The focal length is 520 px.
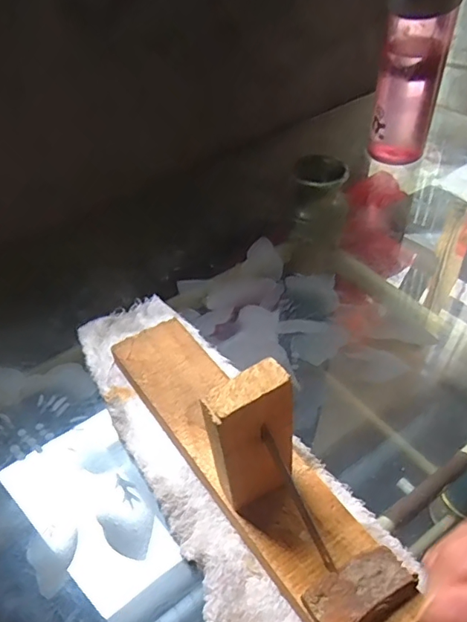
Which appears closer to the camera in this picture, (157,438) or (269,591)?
(269,591)

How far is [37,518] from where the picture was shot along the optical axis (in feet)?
1.08

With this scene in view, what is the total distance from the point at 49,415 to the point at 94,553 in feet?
0.39

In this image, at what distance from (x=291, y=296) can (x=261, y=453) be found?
226 mm

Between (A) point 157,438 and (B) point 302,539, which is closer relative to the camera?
(B) point 302,539

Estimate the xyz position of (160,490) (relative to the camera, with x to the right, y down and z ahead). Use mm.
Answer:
(-48, 118, 330)

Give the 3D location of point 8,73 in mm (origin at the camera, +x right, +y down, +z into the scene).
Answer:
(-194, -202, 483)

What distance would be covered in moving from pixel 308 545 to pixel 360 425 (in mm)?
538

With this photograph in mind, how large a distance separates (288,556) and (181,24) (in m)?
0.50

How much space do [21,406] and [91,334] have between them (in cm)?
8.0

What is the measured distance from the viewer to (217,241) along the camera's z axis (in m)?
0.54

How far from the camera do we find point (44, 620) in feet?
0.92

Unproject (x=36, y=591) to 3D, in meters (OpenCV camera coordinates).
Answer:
(-0.118, 0.168, 0.292)

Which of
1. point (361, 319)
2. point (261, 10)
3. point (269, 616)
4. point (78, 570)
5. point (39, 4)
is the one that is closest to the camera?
point (269, 616)

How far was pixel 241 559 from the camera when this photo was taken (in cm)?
29.4

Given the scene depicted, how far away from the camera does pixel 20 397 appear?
0.40 metres

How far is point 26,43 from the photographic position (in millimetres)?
482

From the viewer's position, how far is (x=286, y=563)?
277 millimetres

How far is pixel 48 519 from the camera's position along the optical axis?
1.073ft

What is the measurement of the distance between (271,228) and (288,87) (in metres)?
0.19

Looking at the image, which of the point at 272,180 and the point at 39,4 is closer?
the point at 39,4

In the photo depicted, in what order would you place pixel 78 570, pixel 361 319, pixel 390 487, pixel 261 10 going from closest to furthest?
pixel 78 570, pixel 261 10, pixel 361 319, pixel 390 487

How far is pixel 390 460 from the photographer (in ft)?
2.58
